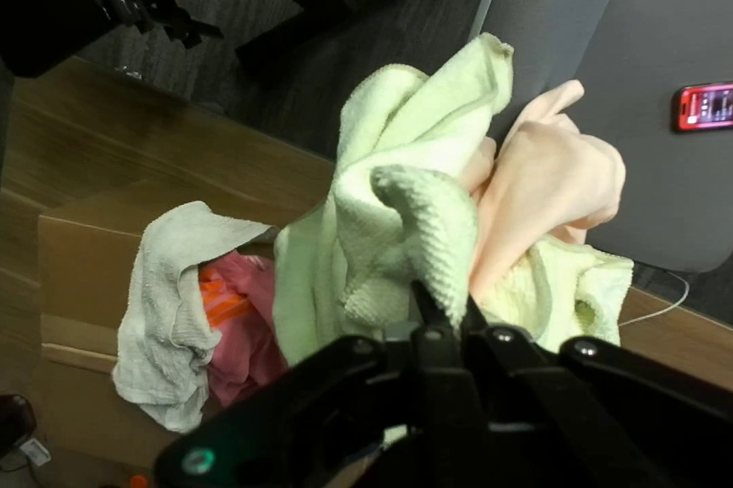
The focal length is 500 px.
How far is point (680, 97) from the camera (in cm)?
85.2
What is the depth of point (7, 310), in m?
0.999
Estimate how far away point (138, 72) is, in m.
1.555
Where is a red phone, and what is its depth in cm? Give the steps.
Location: (723, 104)
Edge pixels: (723, 83), (727, 128)
Apparent size = sqrt((727 - 723)**2 + (128 - 83)**2) = 45 px
Real size ~ 7.5 cm
Distance = focal length * real size / apparent size = 500 * 7.5 / 45 = 83.3 cm
